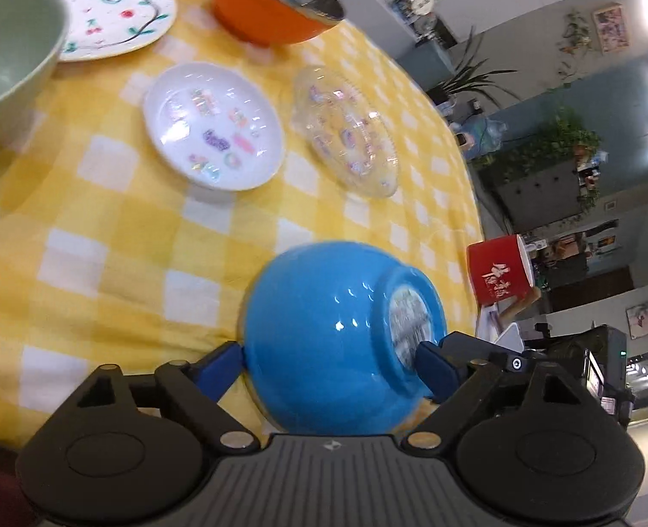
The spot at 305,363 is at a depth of 0.130 m.
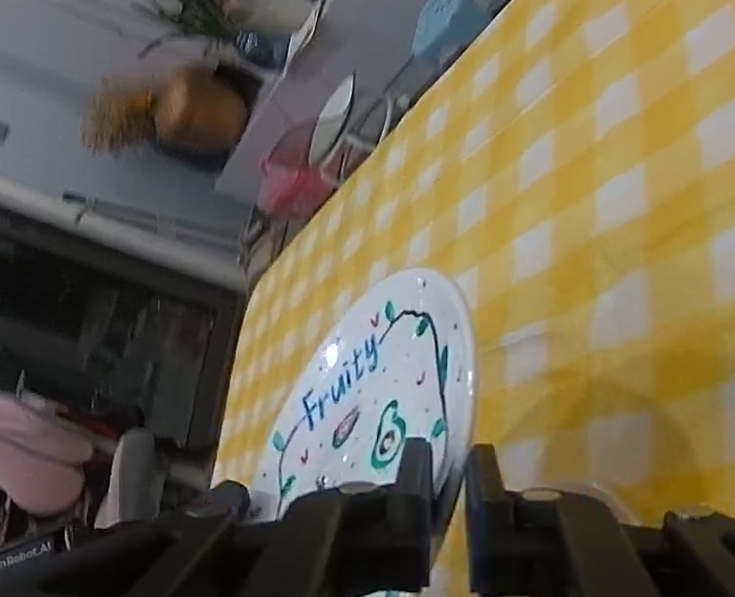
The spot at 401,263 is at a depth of 0.467 m.
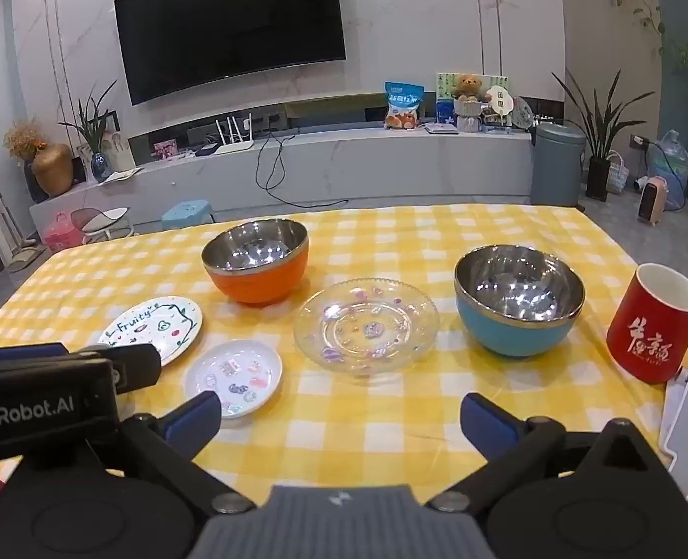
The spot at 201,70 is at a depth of 1.619 m.
